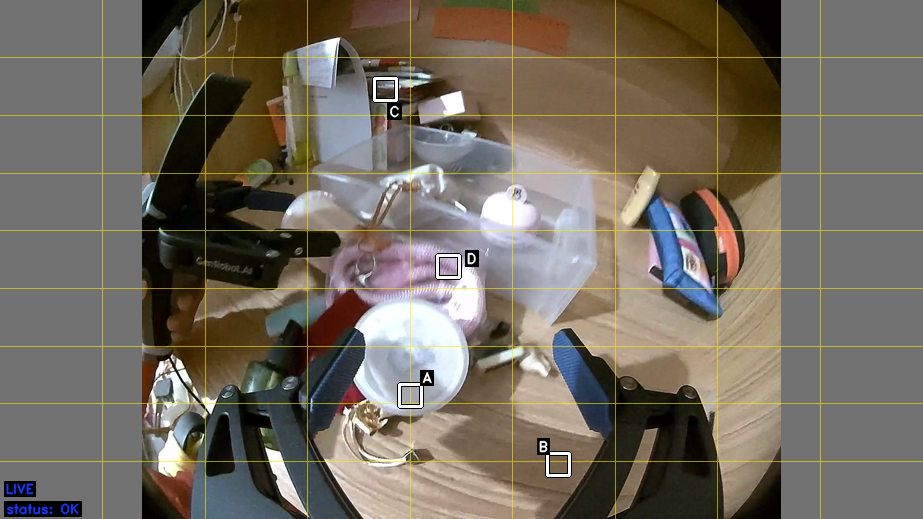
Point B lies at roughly 0.12 m from the camera.
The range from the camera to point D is 0.18 m.
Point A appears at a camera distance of 0.11 m.
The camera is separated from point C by 0.26 m.
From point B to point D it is 0.17 m.
